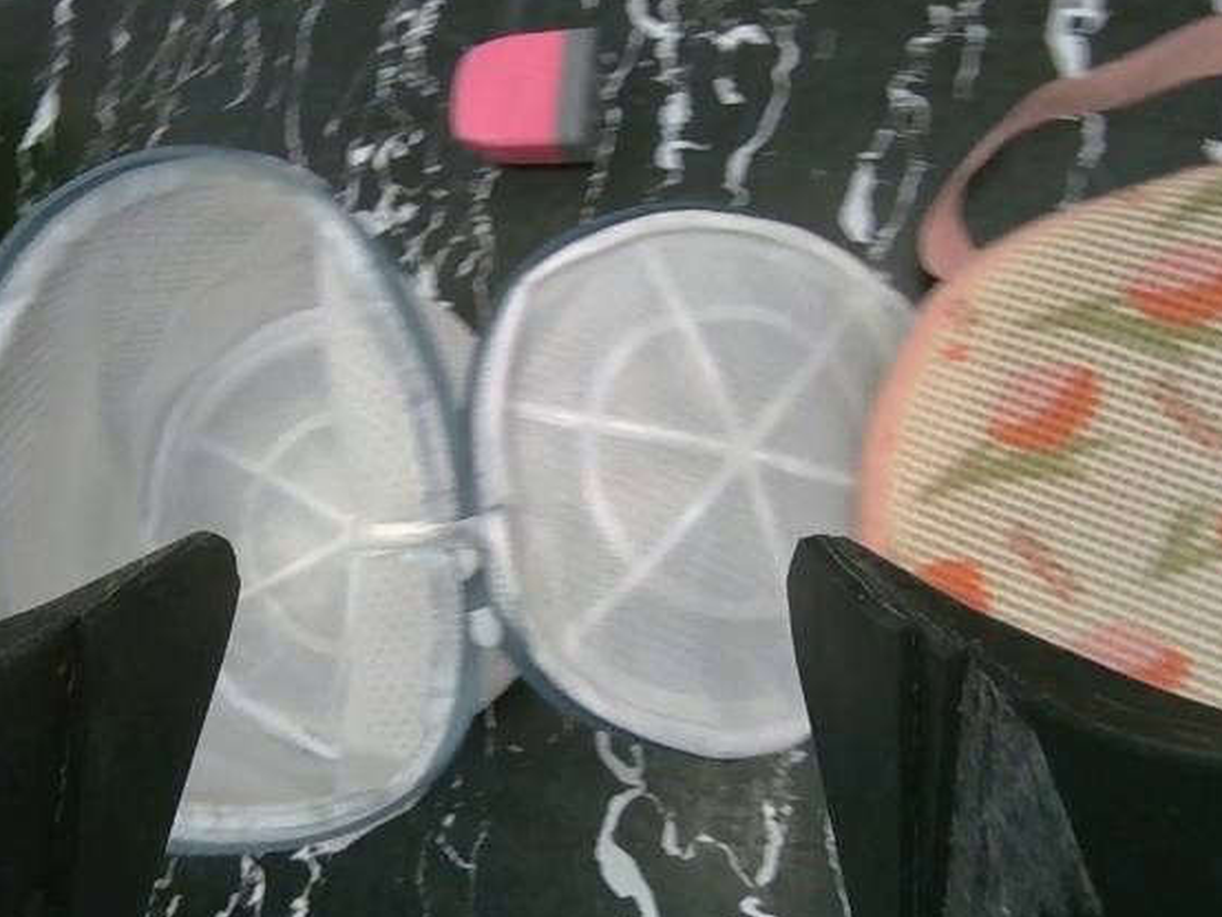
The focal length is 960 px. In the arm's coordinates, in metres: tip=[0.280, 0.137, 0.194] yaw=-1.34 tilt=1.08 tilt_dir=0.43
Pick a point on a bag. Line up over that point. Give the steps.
Bag: pixel (1183, 456)
Going straight down, the gripper lands at: (674, 574)
Gap right in the picture ≈ 0.128 m
Gap up in the picture ≈ 0.028 m
Picture right, in the arm's axes = (cos(yaw), sin(yaw)) = (cos(-1.34), sin(-1.34)) = (0.229, -0.973)
Picture up, in the arm's axes = (-sin(yaw), cos(yaw)) = (0.973, 0.229)
Move = gap right * picture right + gap up * picture up = 0.128 * (0.229, -0.973) + 0.028 * (0.973, 0.229) = (0.057, -0.118) m
New position = tip + move = (0.280, 0.137) + (0.057, -0.118) = (0.337, 0.019) m
Distance to move = sqrt(0.057^2 + (-0.118)^2) = 0.131 m
Lined up to begin with (within 0.02 m)? 0.131 >= 0.02, so no
